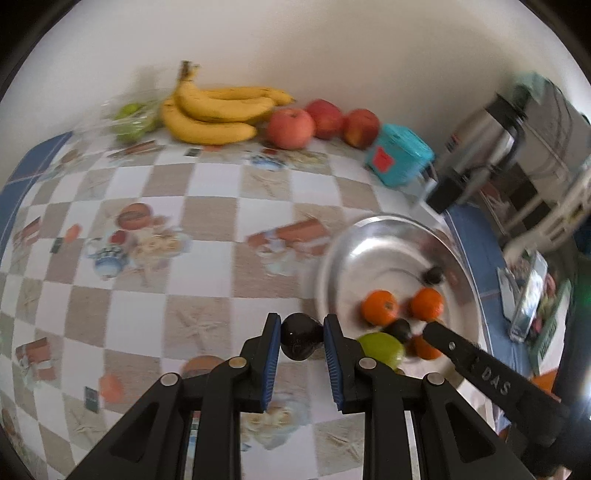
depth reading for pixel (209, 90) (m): 0.272
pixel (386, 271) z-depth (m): 0.259
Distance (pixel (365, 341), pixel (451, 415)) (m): 0.141
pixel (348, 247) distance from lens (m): 0.240
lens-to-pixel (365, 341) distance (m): 0.188
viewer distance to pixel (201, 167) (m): 0.268
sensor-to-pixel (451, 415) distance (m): 0.048
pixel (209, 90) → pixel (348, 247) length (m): 0.331
